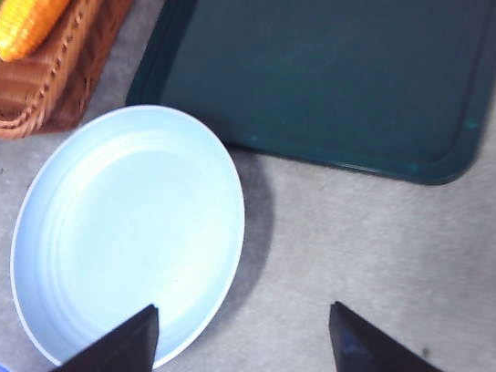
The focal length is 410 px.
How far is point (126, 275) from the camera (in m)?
0.31
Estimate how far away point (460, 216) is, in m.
0.24
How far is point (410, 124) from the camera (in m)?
0.26
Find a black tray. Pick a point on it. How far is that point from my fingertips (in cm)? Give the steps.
Where the fingertips would meet: pixel (246, 316), depth ≈ 12.3 cm
Black tray: pixel (336, 82), depth ≈ 28.4 cm
Forward = object depth - fingertip depth = 28.4 - 12.3 = 16.1 cm
Right of the fingertips ≈ 6.3 cm
Down from the fingertips ≈ -12.3 cm
Total distance = sqrt(forward^2 + right^2 + down^2) = sqrt(16.1^2 + 6.3^2 + (-12.3)^2) = 21.2 cm
